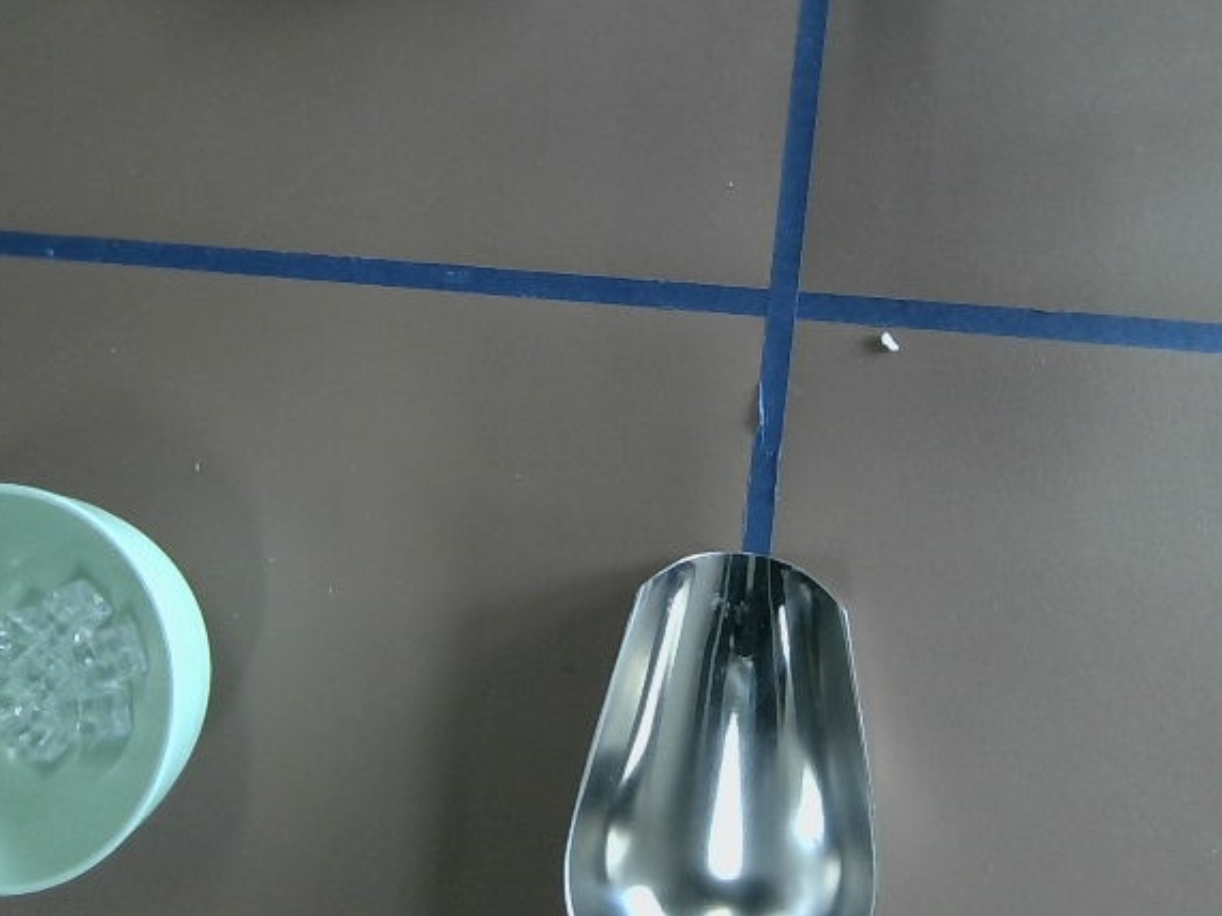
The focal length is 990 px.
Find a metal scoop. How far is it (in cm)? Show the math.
Pixel: (722, 822)
Edges: (591, 752), (863, 752)
Size in pixels = 863 − 591 = 272 px
Real size ≈ 9.0 cm
Distance from the camera = focal length × real size / size in pixels = 990 × 9.0 / 272 = 32.8 cm
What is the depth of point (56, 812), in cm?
36.2
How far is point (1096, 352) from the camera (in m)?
0.338
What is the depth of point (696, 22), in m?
0.360
